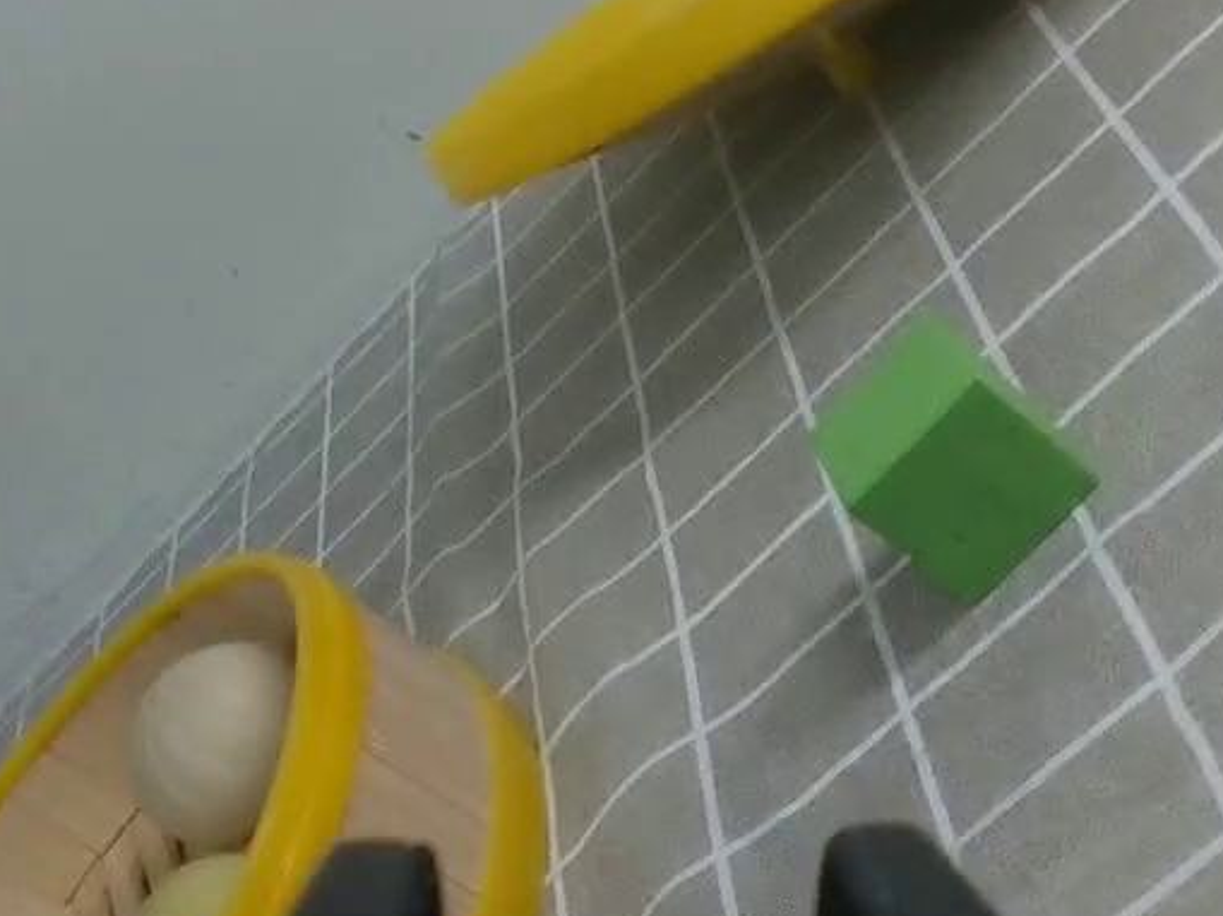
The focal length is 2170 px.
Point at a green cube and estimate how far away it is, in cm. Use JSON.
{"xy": [962, 482], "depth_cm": 39.7}
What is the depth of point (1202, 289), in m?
0.411
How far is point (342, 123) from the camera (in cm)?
78.6
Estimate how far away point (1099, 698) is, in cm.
36.5
